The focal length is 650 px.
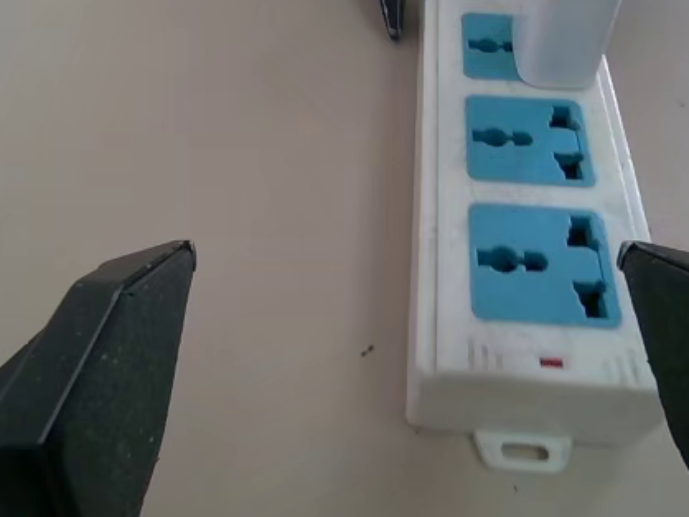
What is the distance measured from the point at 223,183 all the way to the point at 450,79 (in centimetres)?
8.3

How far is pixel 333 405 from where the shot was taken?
17.4 cm

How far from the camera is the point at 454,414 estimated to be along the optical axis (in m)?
0.156

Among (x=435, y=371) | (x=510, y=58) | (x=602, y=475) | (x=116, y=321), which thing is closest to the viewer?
(x=116, y=321)

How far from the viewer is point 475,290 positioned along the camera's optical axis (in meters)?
0.148

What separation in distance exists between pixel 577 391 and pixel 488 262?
36 millimetres

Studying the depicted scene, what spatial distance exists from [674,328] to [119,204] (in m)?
0.176

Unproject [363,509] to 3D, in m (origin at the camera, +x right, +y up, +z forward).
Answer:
(0.005, -0.060, 0.160)

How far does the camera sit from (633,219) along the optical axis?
0.517ft

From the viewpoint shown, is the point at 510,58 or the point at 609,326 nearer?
the point at 609,326

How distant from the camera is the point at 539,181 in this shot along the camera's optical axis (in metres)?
0.165

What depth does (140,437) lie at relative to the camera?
0.262 ft

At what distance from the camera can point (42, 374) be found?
0.065 meters

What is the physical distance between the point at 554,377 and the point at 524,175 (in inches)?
2.19

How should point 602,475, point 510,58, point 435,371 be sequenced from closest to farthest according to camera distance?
point 435,371 < point 602,475 < point 510,58

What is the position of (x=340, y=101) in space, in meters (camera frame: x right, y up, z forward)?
(-0.001, 0.059, 0.240)

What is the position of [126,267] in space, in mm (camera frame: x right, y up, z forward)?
(-29, -1, 85)

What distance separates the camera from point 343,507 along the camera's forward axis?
0.160m

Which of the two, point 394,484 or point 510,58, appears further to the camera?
point 510,58

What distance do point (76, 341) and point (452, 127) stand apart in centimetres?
13.2

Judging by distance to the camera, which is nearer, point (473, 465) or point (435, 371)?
point (435, 371)

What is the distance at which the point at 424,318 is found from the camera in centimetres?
14.7

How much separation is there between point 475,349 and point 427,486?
0.143 feet
